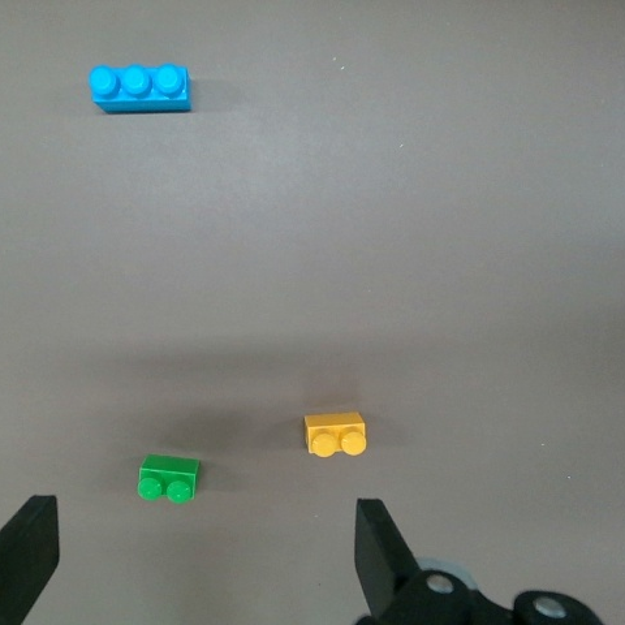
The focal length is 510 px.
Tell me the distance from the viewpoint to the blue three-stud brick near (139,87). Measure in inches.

19.0 inches

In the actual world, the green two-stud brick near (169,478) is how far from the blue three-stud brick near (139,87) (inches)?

15.9 inches

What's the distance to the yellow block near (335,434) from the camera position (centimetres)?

54.4 centimetres

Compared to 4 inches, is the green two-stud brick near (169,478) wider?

nope

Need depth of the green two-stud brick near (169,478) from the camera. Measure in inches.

21.8 inches

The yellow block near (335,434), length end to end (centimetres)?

6.5 centimetres

